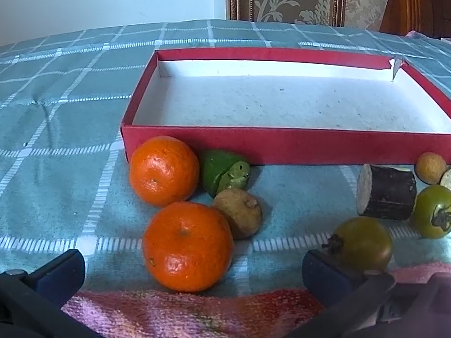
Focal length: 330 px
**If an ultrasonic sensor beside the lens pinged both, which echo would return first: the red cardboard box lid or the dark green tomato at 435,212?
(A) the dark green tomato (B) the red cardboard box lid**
(A) the dark green tomato

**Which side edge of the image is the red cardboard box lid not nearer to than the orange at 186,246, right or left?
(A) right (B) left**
(B) left

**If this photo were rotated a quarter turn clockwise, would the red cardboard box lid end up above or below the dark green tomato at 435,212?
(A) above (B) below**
(A) above

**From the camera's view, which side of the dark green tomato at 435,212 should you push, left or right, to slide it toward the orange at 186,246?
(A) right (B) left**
(A) right

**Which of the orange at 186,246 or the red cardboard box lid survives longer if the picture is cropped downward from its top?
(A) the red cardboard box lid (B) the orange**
(B) the orange

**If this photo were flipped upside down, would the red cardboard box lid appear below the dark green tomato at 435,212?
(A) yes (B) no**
(A) yes

